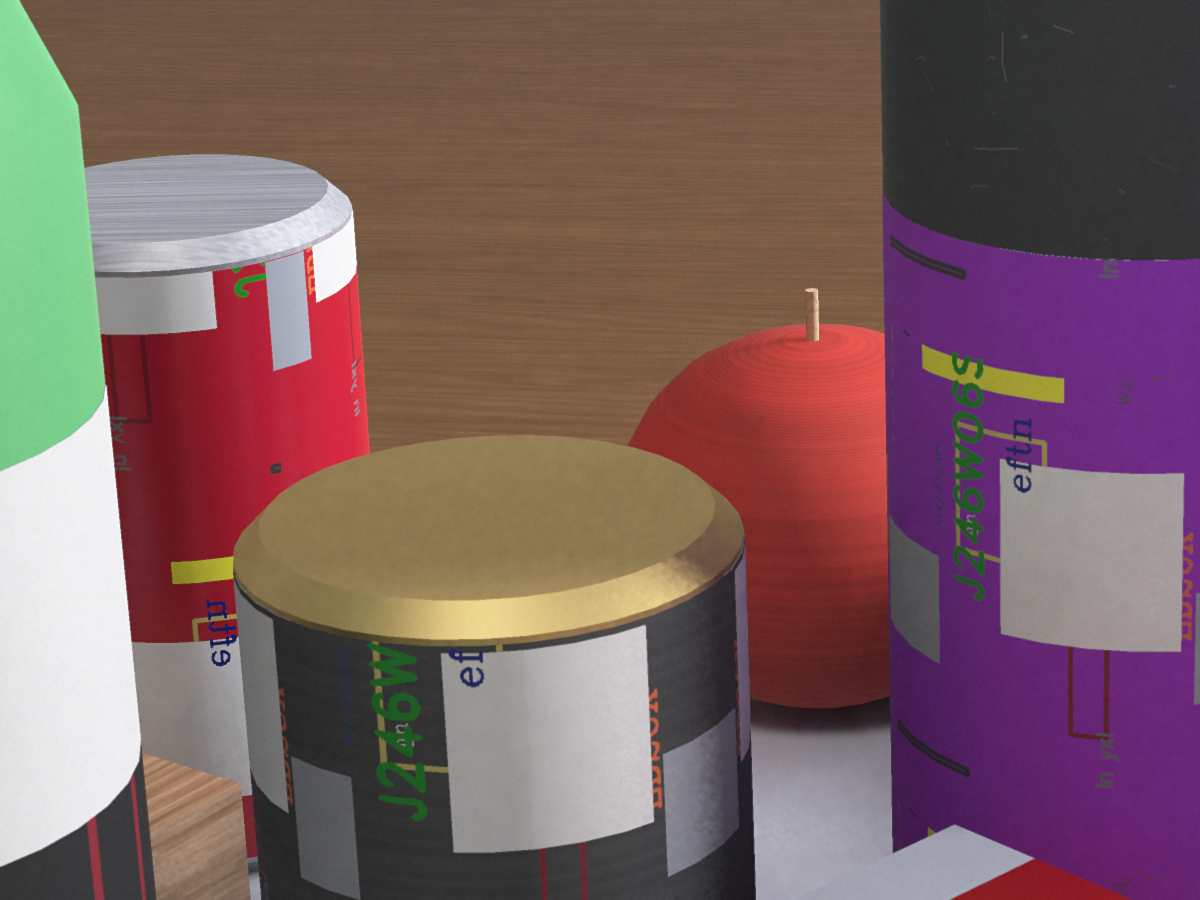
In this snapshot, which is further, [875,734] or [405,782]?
[875,734]

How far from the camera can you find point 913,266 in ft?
1.592

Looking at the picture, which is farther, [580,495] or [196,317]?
[196,317]

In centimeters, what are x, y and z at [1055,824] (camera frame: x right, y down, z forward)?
(6.6, 5.4, 49.4)

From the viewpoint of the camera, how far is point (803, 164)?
3415 mm

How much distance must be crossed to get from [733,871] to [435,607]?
6.7 centimetres

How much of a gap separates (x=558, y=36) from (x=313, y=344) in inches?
134.33

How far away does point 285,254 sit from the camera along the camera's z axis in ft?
1.959

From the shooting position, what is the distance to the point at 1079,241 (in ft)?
1.519

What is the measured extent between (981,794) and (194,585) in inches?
6.66

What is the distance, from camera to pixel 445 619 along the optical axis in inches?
18.23

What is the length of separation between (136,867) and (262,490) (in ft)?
0.566

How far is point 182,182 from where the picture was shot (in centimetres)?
62.7

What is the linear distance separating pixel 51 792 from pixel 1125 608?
15.4 cm

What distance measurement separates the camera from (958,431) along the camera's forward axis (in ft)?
1.589

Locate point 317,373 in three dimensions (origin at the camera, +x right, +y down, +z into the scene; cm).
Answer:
(-5.0, -1.4, 60.9)

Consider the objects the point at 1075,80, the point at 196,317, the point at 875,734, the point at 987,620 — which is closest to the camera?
the point at 1075,80

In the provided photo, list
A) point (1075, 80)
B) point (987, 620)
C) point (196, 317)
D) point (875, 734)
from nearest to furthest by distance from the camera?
point (1075, 80), point (987, 620), point (196, 317), point (875, 734)

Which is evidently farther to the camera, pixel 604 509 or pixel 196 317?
pixel 196 317

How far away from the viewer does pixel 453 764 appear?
0.468 meters

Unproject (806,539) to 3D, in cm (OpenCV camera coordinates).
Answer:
(3.9, 1.7, 64.9)

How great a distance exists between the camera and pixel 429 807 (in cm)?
47.1

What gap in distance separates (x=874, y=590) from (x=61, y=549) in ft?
0.872
